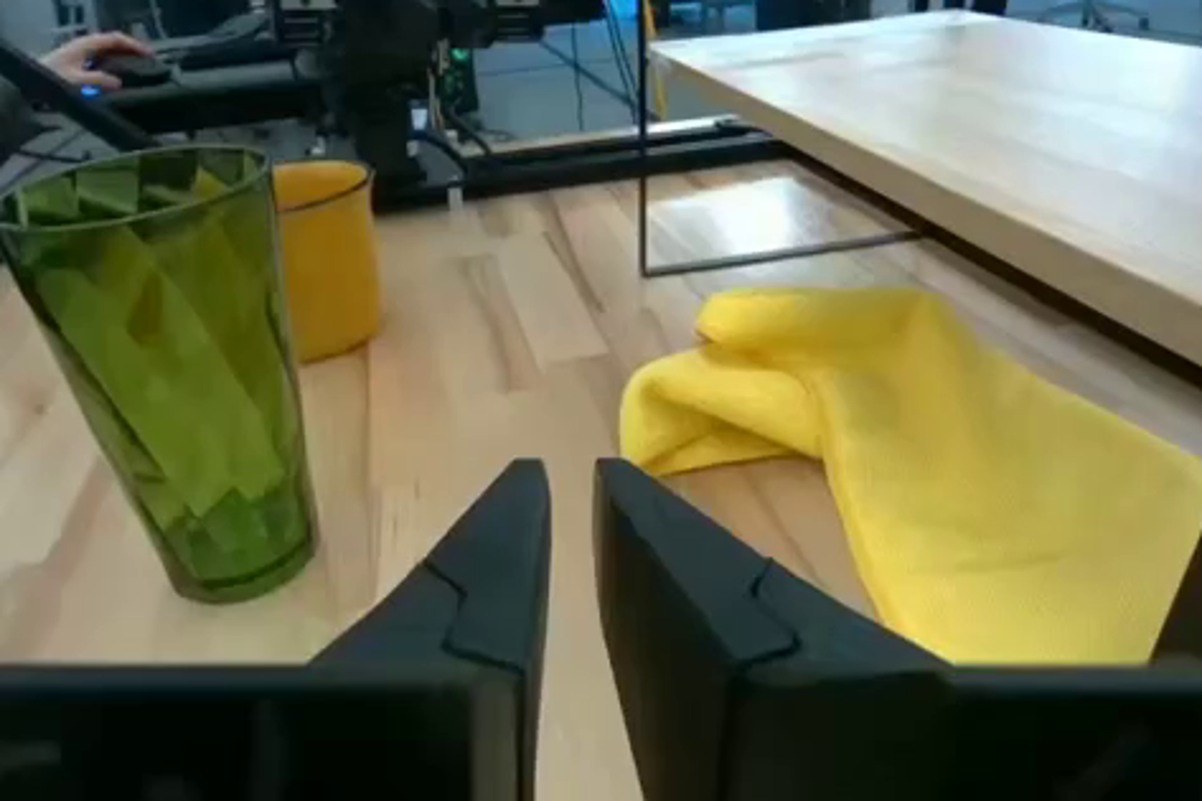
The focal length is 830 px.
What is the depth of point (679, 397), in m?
0.359
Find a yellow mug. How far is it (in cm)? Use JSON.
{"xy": [331, 253], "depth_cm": 45.8}
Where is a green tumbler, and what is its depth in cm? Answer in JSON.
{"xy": [138, 232], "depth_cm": 23.7}
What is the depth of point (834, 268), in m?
0.539
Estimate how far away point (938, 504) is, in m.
0.315
